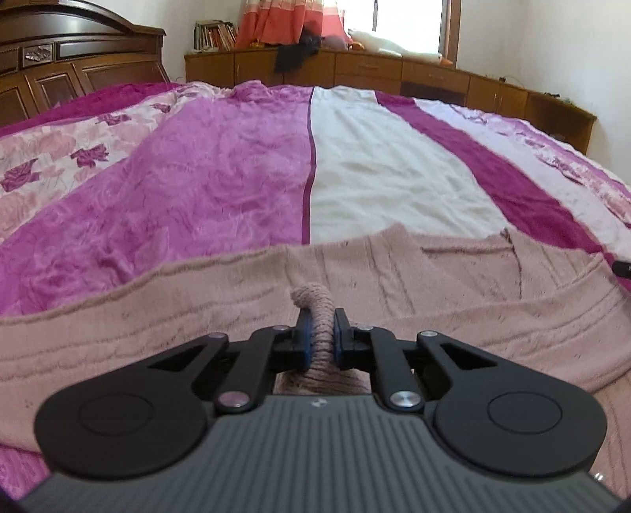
More than 20in between the camera and the spot at pixel (x=505, y=308)?
no
How far is the spot at pixel (x=100, y=215) to the spot at pixel (x=505, y=308)?
18.6in
Which is at less depth: the spot at pixel (x=278, y=23) or the spot at pixel (x=94, y=153)?
the spot at pixel (x=94, y=153)
How far off is the spot at pixel (x=100, y=215) from whoever took this picture?
12.1in
